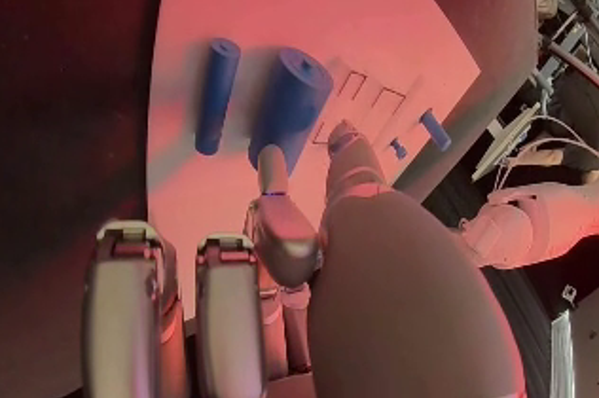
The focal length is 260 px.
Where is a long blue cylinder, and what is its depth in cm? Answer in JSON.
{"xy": [296, 91], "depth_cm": 11.7}
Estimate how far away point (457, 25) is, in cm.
19.6
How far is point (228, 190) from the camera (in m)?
0.18
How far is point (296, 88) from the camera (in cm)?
11.5
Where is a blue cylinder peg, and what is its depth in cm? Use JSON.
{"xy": [436, 129], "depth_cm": 26.7}
